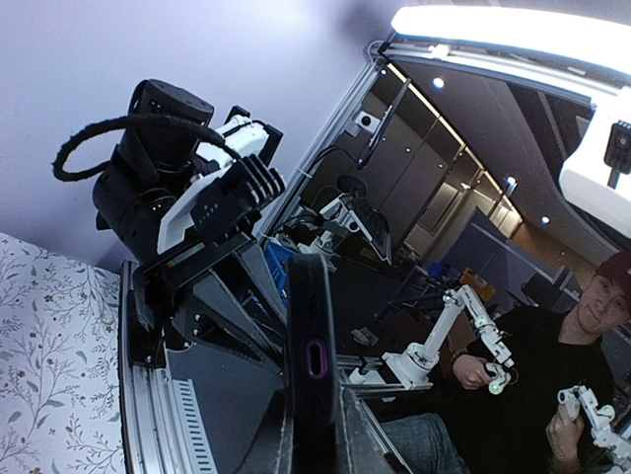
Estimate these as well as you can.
1. From where this photo was taken, how far away is point (x=221, y=366)? Report lengths in centimetres. Leave out the unit.
62.2
2. Between point (x=501, y=372) and point (x=328, y=243), which is nearer the lens?
point (x=501, y=372)
3. What distance is point (x=119, y=277) from the camera at? Report lengths in centimetres. Leave out the unit.
65.5
4. Let me know the depth of point (x=395, y=212). Report lengths in centimetres. Leave out the unit.
451.2
5. Give the depth of point (x=173, y=219) relative to the camera. Report lengths in centimetres. Leave out the unit.
18.1
6. What is the depth value of point (x=537, y=140)? Report lengths in centimetres. Leave out the unit.
309.2
